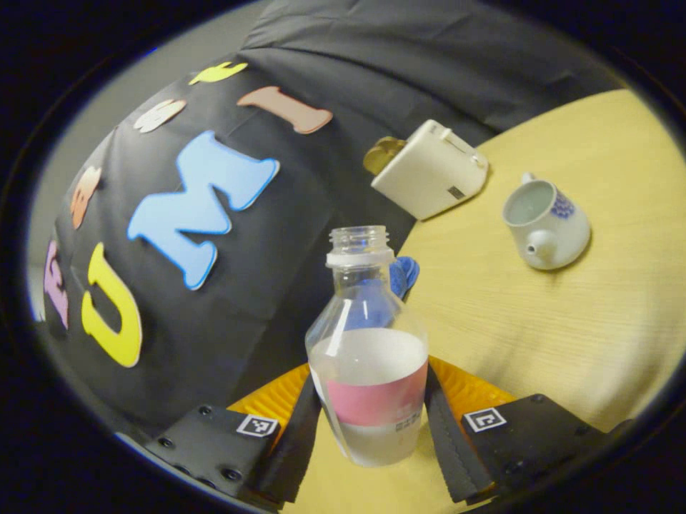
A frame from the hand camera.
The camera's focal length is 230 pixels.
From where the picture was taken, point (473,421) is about 2.1 in away.
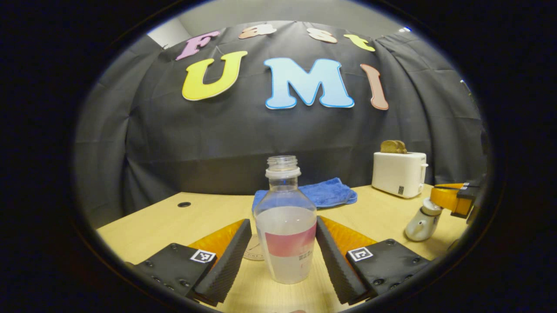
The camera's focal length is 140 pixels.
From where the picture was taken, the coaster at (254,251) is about 8.4 in away.
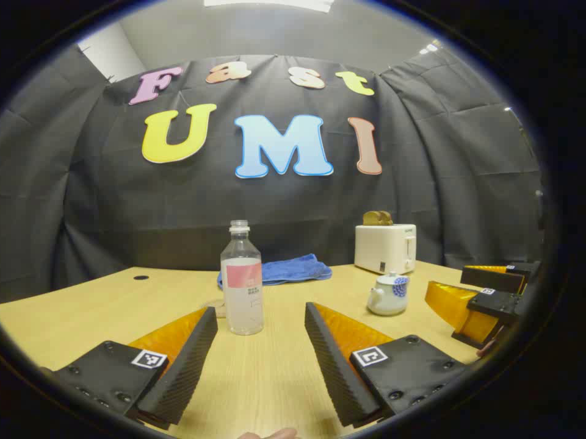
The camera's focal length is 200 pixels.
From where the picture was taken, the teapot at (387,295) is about 11.7 in away.
